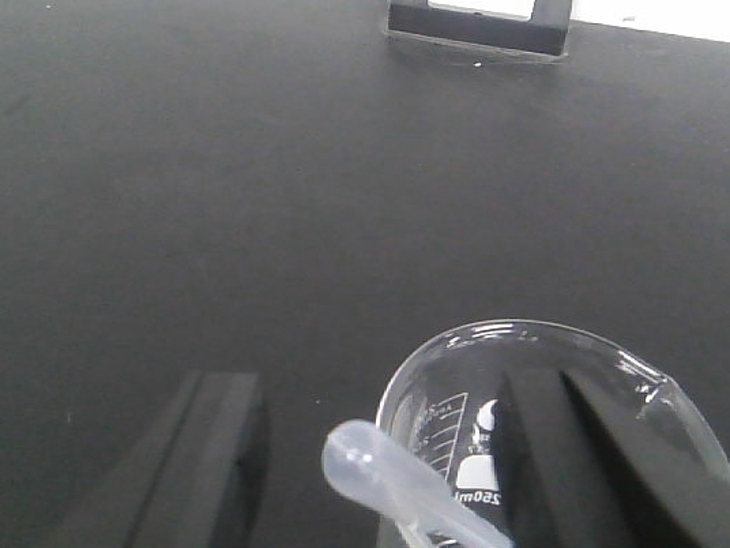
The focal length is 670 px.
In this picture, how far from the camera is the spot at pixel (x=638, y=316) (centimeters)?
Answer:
31 cm
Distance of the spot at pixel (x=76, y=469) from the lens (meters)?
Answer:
0.24 m
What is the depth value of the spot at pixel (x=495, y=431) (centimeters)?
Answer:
12 cm
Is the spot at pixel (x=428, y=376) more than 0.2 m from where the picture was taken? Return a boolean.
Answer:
false
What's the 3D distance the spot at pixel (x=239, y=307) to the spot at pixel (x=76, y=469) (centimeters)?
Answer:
9 cm
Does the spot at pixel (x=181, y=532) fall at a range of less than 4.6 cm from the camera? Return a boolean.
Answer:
false
